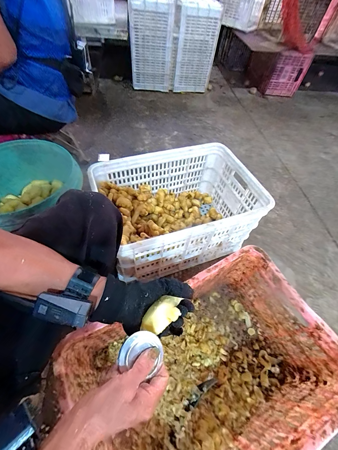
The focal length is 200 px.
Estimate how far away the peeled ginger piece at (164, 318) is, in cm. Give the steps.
Opposite edges: (142, 330), (181, 297)
Real size ≈ 8.4 cm
Size in pixels = √((181 − 142)² + (330 − 297)²) = 51 px
Distance from the camera = focal length × real size ÷ size in pixels = 200 × 8.4 ÷ 51 = 32.9 cm
